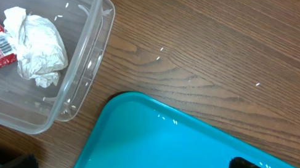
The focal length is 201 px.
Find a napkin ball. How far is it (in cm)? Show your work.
Location: (37, 47)
Edges: (21, 8), (51, 84)
Size in the image = √((51 - 21)² + (84 - 8)²) = 82 px
Physical size ≈ 10.3 cm
Distance from the camera = focal length · physical size / size in the image = 201 · 10.3 / 82 = 25.2 cm
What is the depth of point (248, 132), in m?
0.316
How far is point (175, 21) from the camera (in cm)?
30.5
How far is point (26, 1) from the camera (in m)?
0.285
